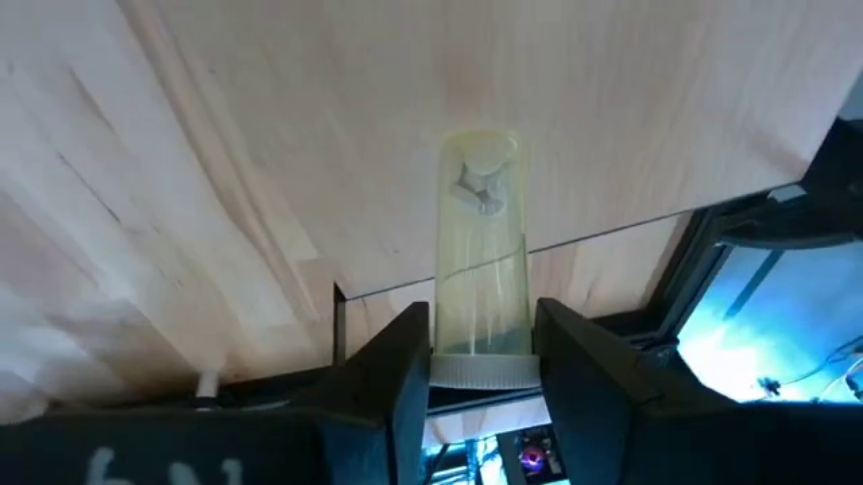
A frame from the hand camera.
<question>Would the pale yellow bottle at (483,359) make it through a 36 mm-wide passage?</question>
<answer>Yes.</answer>
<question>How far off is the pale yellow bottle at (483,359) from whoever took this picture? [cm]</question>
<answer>About 9.4 cm from the camera.</answer>
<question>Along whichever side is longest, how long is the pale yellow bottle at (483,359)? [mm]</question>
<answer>Approximately 63 mm.</answer>
